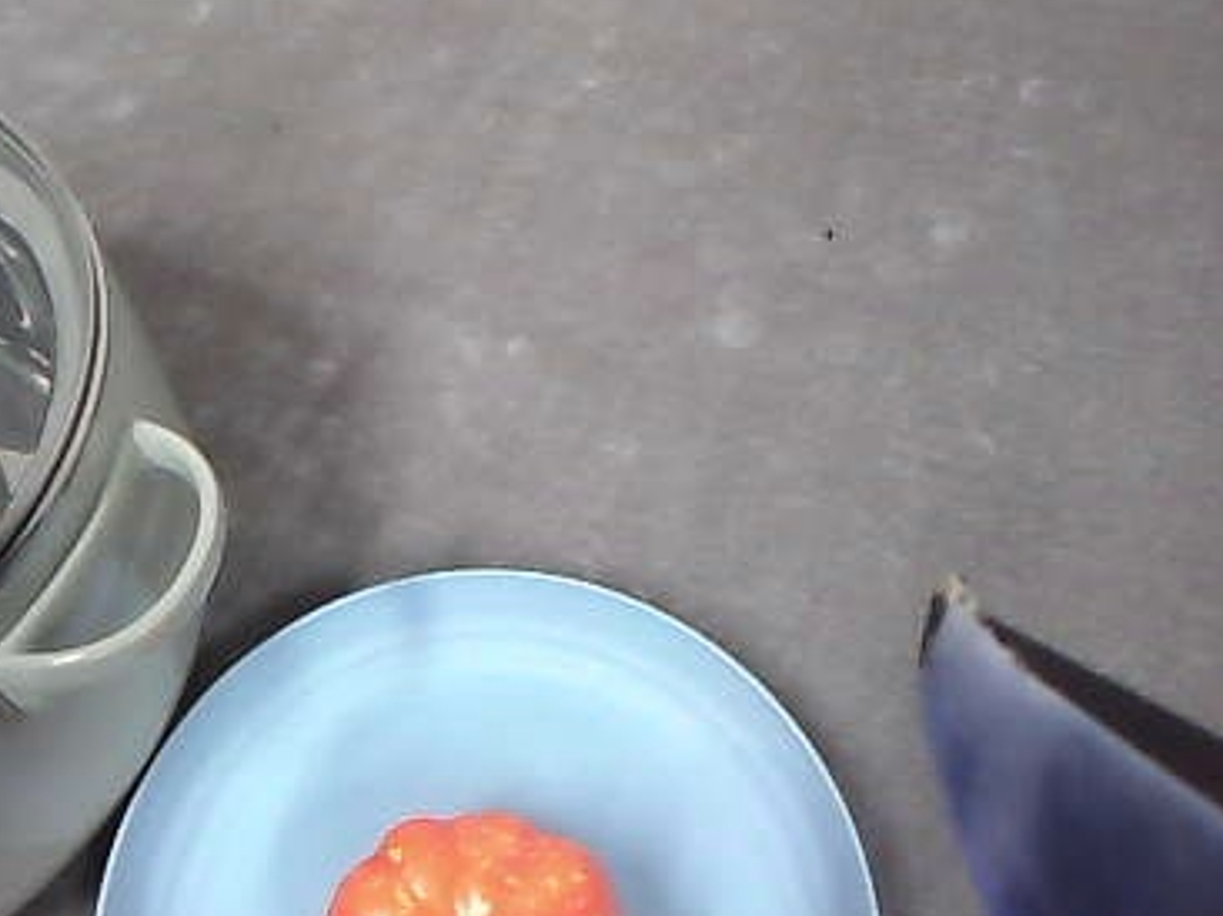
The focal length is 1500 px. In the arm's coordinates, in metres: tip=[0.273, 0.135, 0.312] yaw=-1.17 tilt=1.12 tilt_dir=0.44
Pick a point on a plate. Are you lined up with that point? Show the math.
Plate: pixel (279, 817)
Going straight down, the gripper lands: below the picture
Offset right in the picture ~ -0.056 m
Offset up in the picture ~ 0.120 m
Picture right, in the arm's axes = (cos(yaw), sin(yaw)) = (cos(-1.17), sin(-1.17)) = (0.390, -0.921)
Picture up, in the arm's axes = (-sin(yaw), cos(yaw)) = (0.921, 0.390)
Move = offset right * picture right + offset up * picture up = -0.056 * (0.390, -0.921) + 0.120 * (0.921, 0.390) = (0.089, 0.098) m
New position = tip + move = (0.273, 0.135) + (0.089, 0.098) = (0.362, 0.233) m
Length of the move = sqrt(0.089**2 + 0.098**2) = 0.132 m
Lined up (within 0.02 m)? 0.132 >= 0.02, so no
